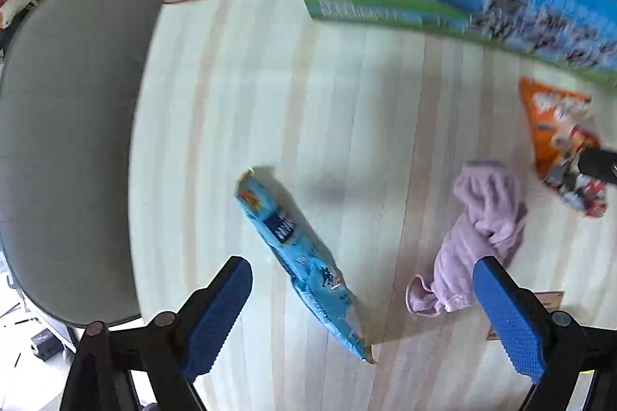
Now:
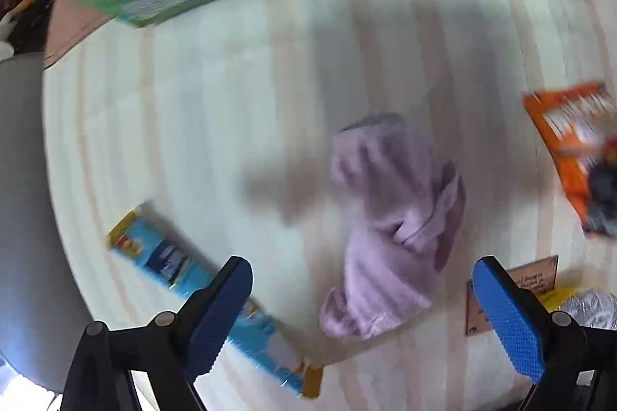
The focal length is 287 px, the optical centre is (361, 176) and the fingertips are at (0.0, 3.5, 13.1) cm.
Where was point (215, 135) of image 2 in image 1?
[359, 134]
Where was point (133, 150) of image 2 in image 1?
[269, 120]
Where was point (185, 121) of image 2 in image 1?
[335, 114]
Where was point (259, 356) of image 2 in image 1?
[337, 322]
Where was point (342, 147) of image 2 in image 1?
[471, 173]
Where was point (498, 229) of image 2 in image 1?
[532, 258]
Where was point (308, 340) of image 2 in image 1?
[375, 316]
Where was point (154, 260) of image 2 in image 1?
[273, 218]
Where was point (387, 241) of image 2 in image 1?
[482, 242]
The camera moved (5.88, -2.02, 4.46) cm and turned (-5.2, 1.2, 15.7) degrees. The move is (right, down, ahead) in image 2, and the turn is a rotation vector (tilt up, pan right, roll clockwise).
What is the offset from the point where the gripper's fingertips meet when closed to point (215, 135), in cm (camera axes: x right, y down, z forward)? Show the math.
In image 1: (359, 134)
Lens distortion: too large to triangulate
Depth by eye ≈ 12.9 cm
Right of the camera ≈ -7.2 cm
Down from the camera ≈ -2.0 cm
Offset = (right, down, depth) − fingertips = (-7.2, -2.0, 12.9) − (0.0, 3.5, 13.1) = (-7.2, -5.5, -0.2) cm
Between the fingers? no
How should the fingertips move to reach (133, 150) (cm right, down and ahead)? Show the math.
In image 1: (269, 120)
Lens distortion: too large to triangulate
Depth by eye ≈ 12.9 cm
Right of the camera ≈ -13.4 cm
Down from the camera ≈ -1.5 cm
Offset = (right, down, depth) − fingertips = (-13.4, -1.5, 12.9) − (0.0, 3.5, 13.1) = (-13.4, -5.0, -0.2) cm
Between the fingers? no
